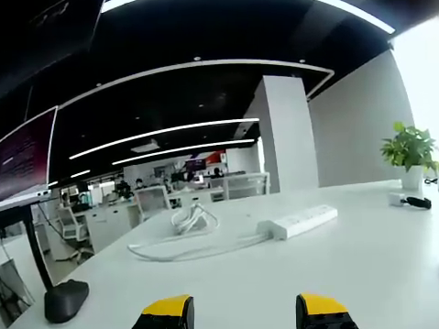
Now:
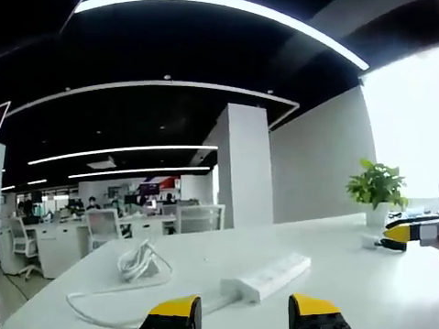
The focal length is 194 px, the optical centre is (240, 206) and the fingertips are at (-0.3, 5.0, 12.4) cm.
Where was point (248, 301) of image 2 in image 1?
[278, 239]
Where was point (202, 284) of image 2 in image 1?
[242, 229]
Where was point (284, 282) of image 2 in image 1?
[310, 226]
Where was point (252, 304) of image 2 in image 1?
[281, 241]
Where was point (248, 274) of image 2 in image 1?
[279, 217]
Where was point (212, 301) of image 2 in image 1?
[248, 238]
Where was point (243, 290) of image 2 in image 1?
[274, 230]
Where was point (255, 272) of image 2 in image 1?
[285, 216]
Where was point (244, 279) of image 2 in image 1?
[275, 221]
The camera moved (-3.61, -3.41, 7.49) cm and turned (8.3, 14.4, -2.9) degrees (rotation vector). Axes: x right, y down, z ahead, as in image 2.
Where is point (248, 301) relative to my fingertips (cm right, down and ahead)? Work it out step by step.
Match in image 1: (278, 239)
Lens distortion: too large to triangulate
Depth ≈ 28.4 cm
Right of the camera ≈ 1.4 cm
Down from the camera ≈ 15.2 cm
Offset = (right, down, depth) - fingertips = (1.4, 15.2, 28.4) - (-0.3, 5.0, 12.4) = (1.7, 10.2, 16.0) cm
Between the fingers? no
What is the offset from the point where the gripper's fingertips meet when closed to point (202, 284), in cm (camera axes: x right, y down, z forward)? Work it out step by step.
Match in image 1: (242, 229)
Lens distortion: too large to triangulate
Depth ≈ 34.6 cm
Right of the camera ≈ -7.3 cm
Down from the camera ≈ 14.9 cm
Offset = (right, down, depth) - fingertips = (-7.3, 14.9, 34.6) - (-0.3, 5.0, 12.4) = (-7.0, 9.9, 22.2) cm
Between the fingers? no
